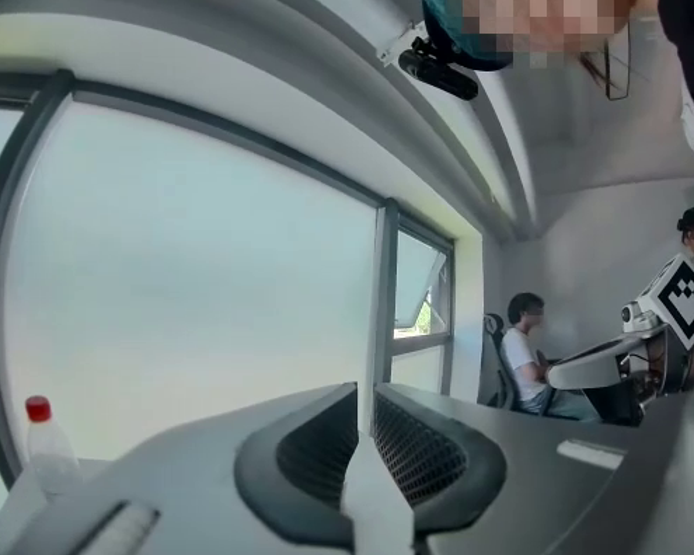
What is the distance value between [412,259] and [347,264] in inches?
30.16

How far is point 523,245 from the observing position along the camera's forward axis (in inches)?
78.12

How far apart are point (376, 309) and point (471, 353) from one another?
0.995 m

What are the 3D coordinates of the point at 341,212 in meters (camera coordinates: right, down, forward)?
(-0.032, -0.345, 1.095)

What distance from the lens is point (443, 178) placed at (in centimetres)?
118.0

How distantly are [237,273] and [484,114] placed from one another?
1404 mm

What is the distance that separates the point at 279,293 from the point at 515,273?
251.1 cm

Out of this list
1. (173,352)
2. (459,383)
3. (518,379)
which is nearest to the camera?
(173,352)

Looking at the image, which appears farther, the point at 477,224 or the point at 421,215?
the point at 477,224

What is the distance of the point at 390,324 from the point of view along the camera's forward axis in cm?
113.8

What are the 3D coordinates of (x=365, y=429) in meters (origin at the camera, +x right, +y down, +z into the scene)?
(0.092, 0.884, 1.062)

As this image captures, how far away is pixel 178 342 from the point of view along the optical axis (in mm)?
597

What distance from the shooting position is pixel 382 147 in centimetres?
79.6

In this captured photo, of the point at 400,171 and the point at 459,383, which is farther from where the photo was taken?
the point at 459,383

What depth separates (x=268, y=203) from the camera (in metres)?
0.840

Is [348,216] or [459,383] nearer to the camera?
[348,216]

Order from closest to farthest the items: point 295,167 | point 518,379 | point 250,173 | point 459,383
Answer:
point 250,173 → point 295,167 → point 518,379 → point 459,383

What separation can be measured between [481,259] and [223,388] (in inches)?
74.23

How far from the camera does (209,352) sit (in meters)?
0.660

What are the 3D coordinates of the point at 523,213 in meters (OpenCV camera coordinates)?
(1.582, -0.594, 1.505)

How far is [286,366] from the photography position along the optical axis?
844 mm

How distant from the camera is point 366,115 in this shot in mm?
739

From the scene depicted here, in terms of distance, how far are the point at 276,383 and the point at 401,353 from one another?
0.750 meters
